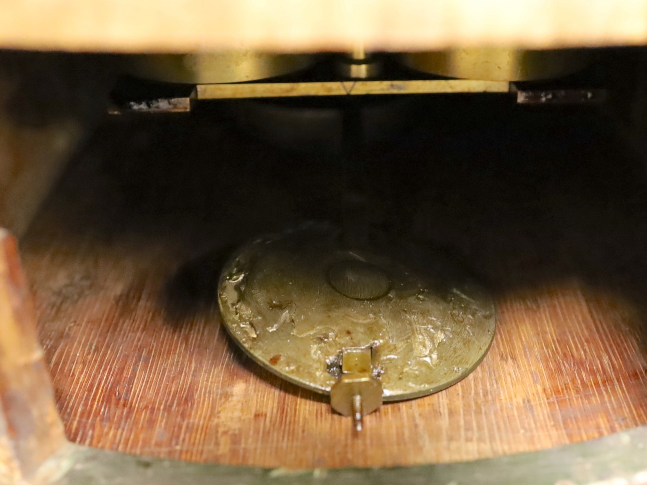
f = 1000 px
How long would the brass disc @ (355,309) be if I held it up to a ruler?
11.1 cm

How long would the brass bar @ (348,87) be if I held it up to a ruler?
11.9 cm

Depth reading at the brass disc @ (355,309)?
39.6 cm

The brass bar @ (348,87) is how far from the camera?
37.2 cm

